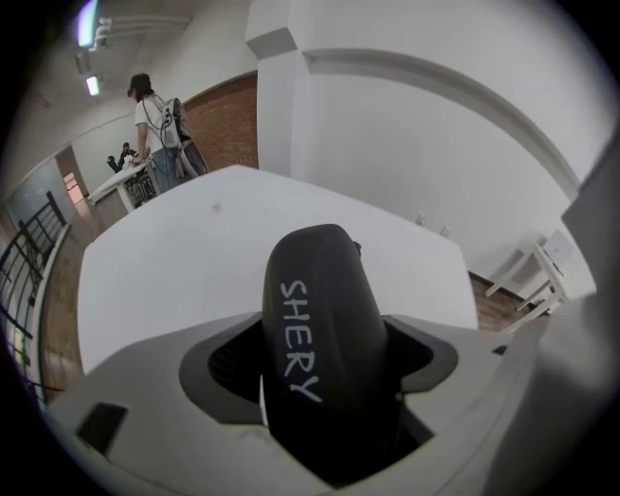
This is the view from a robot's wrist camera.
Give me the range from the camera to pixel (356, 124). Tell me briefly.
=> Estimated at 0.833 m.
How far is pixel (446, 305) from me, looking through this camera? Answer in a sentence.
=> That's 0.165 m.
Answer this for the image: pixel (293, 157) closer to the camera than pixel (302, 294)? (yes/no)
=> No
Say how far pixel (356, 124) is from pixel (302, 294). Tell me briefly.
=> Close to 1.201 m.
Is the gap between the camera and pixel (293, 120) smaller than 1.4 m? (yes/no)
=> Yes
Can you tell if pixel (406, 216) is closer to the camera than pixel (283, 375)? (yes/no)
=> No
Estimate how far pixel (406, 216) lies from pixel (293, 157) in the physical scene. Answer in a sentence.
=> I'd say 1.039 m.
